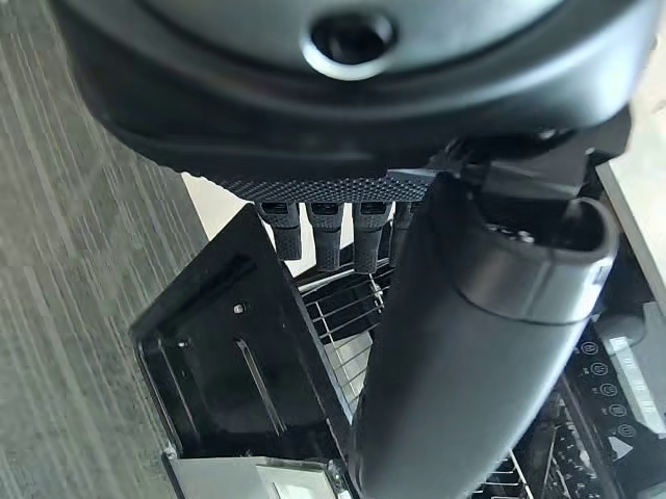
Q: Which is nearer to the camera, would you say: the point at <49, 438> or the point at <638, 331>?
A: point at <638, 331>
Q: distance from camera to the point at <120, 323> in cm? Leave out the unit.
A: 59.1
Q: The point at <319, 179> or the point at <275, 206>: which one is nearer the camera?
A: point at <319, 179>
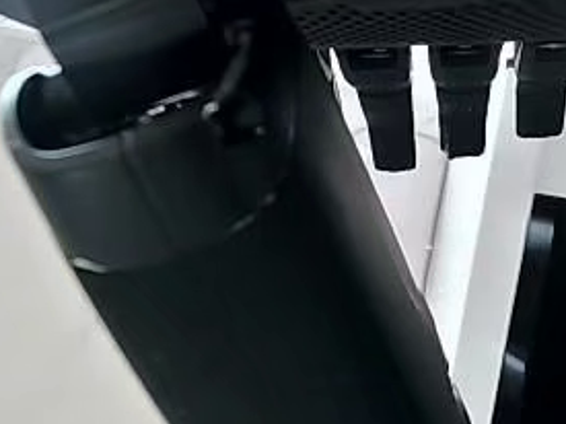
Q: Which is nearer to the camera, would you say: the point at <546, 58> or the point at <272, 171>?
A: point at <272, 171>
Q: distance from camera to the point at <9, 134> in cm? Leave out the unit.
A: 6.5
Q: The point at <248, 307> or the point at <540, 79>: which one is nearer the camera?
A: point at <248, 307>
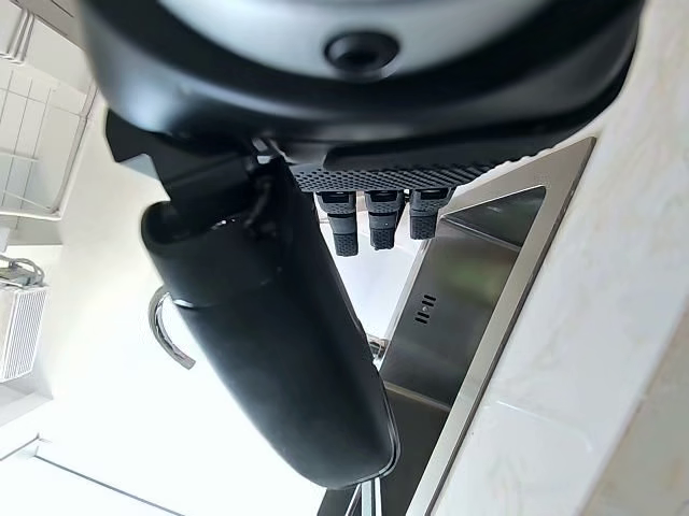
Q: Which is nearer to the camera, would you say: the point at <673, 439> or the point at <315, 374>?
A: point at <315, 374>
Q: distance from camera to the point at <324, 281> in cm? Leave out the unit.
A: 6.5
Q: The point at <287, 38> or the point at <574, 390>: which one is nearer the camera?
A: point at <287, 38>
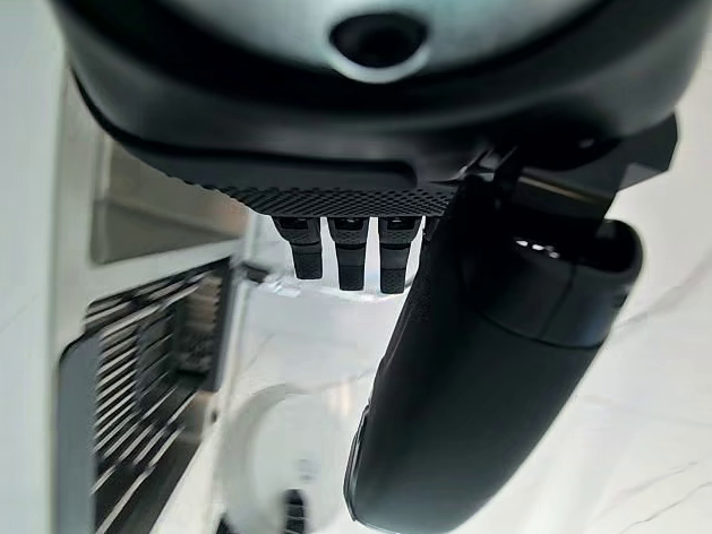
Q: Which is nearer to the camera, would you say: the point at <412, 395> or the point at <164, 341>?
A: point at <412, 395>
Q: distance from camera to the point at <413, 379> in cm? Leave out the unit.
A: 6.8
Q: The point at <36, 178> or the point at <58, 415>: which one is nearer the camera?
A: point at <36, 178>
